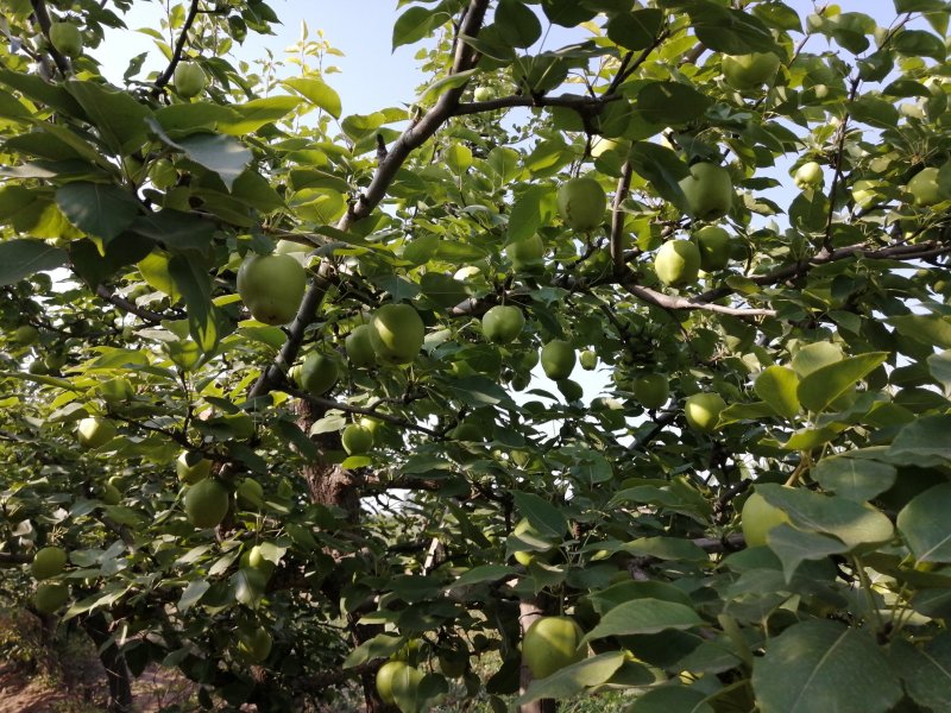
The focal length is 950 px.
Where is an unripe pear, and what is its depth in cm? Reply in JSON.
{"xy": [271, 286], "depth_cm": 92.1}
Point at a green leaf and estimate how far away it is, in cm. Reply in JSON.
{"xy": [830, 515], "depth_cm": 62.2}
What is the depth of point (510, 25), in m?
0.842
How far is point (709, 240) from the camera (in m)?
1.239
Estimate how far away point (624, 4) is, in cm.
80.9
